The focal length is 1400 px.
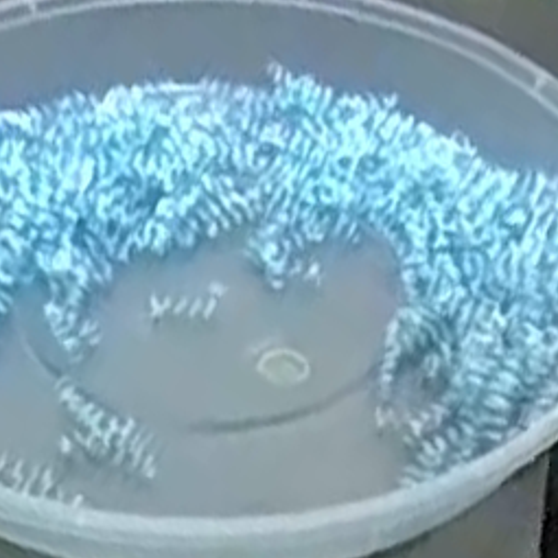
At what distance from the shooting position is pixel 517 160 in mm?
438

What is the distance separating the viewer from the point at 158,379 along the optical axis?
1.235ft

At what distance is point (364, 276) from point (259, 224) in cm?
3.7

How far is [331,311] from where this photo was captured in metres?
0.397

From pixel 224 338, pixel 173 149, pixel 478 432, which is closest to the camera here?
pixel 478 432

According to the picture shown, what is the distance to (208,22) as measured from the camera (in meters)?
0.479

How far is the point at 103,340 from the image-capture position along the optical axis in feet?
1.265

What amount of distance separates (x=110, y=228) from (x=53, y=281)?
0.091 feet

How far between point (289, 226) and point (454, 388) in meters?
0.083

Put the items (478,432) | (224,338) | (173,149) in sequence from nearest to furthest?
1. (478,432)
2. (224,338)
3. (173,149)

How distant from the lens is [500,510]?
0.333m

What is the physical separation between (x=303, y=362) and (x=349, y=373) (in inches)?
0.52

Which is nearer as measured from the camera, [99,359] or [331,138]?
[99,359]

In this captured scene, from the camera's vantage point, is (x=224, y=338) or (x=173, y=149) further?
(x=173, y=149)

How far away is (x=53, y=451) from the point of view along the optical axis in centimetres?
35.4

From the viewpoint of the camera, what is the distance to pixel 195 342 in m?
0.389

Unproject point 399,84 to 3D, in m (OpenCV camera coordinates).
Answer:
(0.040, -0.064, 0.466)

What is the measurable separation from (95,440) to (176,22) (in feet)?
0.586

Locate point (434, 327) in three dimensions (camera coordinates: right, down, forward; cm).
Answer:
(4.3, 1.3, 38.5)

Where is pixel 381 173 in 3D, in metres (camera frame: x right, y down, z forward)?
(0.032, -0.032, 0.434)

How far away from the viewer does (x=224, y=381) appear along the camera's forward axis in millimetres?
379

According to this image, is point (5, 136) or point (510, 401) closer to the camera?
point (510, 401)

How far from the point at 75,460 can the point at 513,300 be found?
12.6 cm
